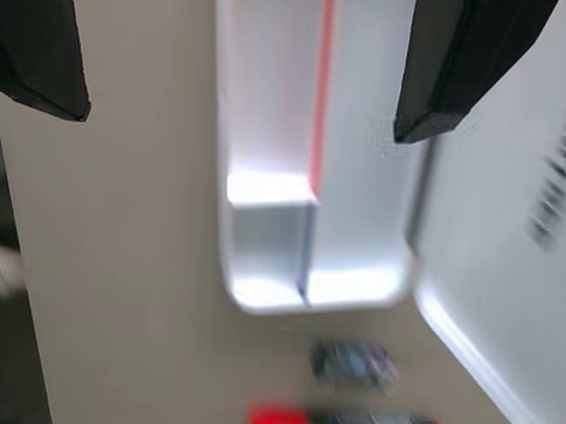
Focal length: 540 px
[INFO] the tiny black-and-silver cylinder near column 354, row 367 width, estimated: 0.024 m
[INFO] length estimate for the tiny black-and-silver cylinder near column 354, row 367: 0.048 m
